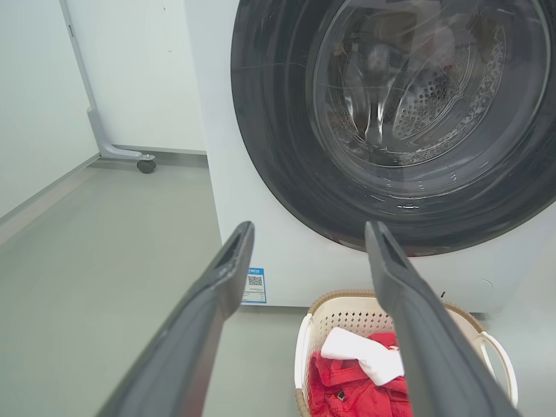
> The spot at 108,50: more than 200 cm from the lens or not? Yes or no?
no
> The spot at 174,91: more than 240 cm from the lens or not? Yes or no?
no
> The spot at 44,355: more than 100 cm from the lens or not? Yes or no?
no
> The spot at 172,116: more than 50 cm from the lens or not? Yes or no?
yes
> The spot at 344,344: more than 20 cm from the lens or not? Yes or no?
yes
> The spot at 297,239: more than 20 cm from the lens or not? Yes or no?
yes
